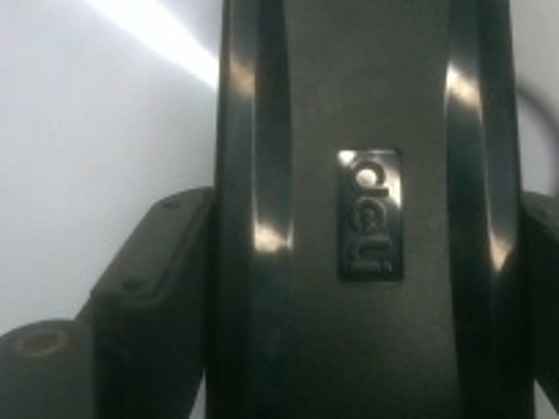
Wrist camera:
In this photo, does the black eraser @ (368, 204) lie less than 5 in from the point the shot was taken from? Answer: yes
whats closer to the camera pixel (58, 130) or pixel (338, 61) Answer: pixel (338, 61)
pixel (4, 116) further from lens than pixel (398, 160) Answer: yes
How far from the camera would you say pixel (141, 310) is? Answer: about 2.5 in
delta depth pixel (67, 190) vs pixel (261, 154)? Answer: about 1.6 in
